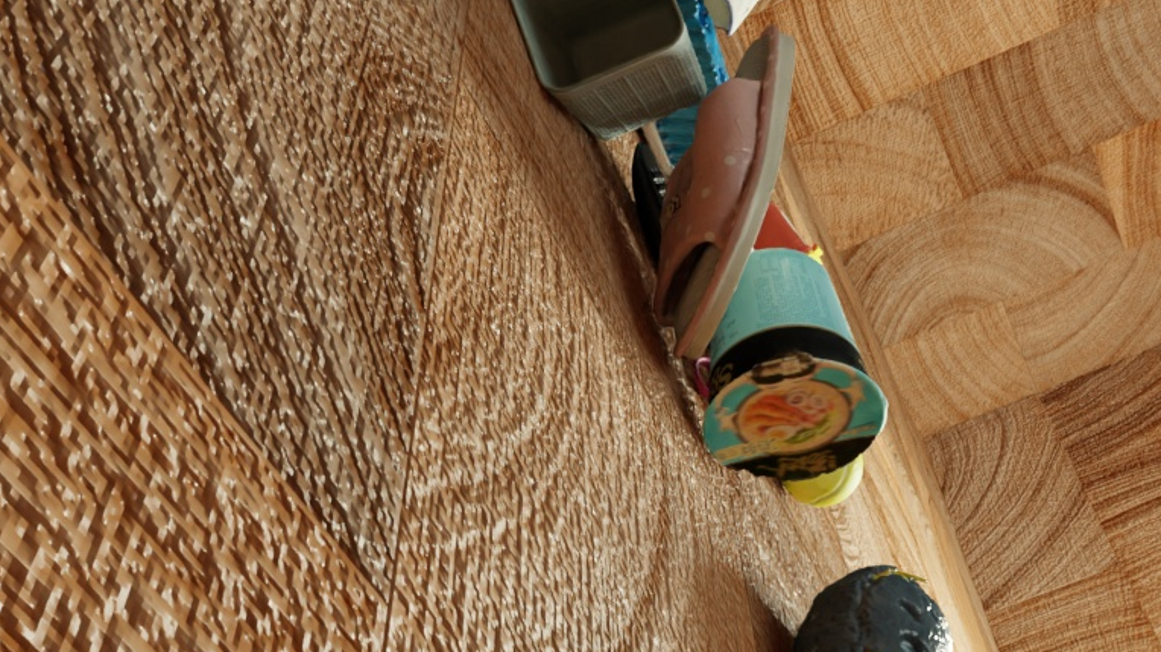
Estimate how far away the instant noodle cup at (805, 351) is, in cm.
87.2
